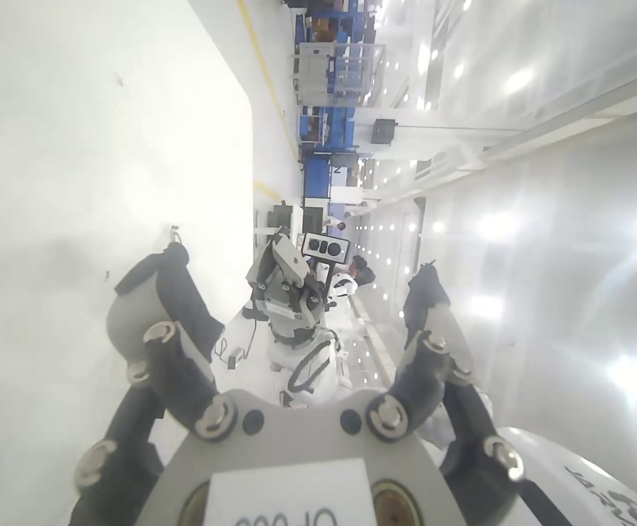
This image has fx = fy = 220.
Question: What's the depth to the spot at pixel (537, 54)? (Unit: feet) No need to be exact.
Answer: 14

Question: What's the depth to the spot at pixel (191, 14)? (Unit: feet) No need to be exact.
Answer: 1

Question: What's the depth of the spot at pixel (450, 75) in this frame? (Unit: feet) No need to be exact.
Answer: 16

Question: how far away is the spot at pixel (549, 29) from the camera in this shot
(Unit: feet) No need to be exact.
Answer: 13

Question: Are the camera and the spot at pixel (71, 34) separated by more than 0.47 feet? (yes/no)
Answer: Yes.

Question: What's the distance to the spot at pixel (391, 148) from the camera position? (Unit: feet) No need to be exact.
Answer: 18

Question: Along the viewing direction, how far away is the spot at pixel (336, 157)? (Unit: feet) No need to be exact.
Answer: 19

